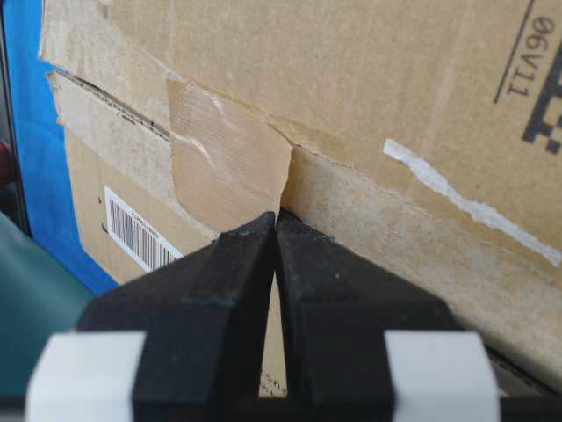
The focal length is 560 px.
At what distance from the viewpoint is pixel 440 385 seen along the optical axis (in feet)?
0.20

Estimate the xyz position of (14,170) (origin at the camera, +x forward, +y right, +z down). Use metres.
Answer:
(0.646, -0.297, -0.041)

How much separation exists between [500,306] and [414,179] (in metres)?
0.03

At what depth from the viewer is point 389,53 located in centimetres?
11.6

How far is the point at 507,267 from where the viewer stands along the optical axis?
0.366 ft

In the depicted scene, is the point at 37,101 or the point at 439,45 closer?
the point at 439,45

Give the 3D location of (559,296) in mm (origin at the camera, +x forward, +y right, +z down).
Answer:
(105, 54, 17)

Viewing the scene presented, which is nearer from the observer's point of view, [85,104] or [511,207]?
[511,207]

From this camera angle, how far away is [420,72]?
0.11 metres

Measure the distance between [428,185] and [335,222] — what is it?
1.50 inches

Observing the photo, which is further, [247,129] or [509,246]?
[247,129]

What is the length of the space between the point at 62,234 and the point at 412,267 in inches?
20.83

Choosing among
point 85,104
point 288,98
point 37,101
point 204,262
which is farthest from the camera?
point 37,101

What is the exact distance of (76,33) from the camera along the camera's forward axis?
0.749ft

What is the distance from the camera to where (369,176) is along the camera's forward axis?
0.13 meters

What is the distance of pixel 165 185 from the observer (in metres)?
0.21

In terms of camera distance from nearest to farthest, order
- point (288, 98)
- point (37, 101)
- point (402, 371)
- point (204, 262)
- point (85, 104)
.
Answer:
point (402, 371) → point (204, 262) → point (288, 98) → point (85, 104) → point (37, 101)

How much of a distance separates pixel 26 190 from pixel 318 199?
0.56 m

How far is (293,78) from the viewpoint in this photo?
5.38 inches

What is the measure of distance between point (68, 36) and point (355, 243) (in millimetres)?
160

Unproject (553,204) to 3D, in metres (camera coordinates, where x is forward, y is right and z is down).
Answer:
(0.101, 0.051, 0.000)

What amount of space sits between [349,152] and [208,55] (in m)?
0.06

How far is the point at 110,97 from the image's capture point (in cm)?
22.1
